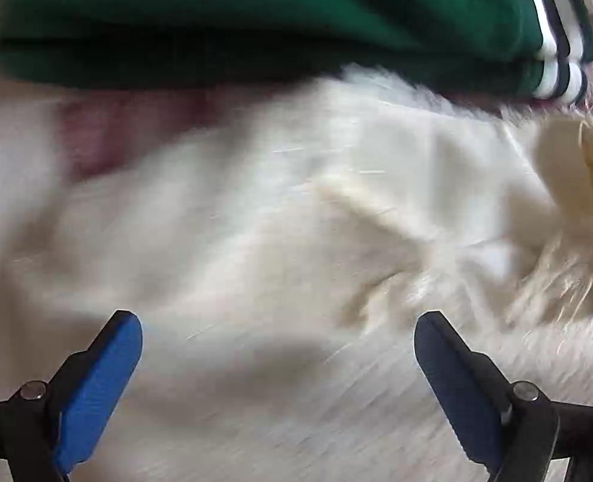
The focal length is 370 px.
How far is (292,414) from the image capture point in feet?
0.523

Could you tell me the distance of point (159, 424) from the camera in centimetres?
16.0

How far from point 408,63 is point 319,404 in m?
0.169

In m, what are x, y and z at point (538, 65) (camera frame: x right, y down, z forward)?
(0.141, -0.095, 0.163)

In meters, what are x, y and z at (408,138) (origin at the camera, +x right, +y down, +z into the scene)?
(0.056, -0.050, 0.174)

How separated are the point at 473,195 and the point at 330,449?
0.145 metres

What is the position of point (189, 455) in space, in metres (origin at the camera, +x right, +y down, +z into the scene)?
(-0.050, 0.107, 0.157)

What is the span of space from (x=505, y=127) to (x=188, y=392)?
8.55 inches

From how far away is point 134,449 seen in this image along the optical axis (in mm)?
156

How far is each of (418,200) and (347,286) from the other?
0.054 m

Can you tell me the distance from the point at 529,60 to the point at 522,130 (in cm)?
4.2

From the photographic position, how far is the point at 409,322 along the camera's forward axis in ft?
0.553

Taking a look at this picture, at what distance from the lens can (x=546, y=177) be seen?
18.1cm

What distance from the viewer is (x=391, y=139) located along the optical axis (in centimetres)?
17.2

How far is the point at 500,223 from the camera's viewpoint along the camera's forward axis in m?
0.179

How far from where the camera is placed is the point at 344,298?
167 mm

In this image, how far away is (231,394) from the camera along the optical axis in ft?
0.533

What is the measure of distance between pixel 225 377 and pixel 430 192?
132mm
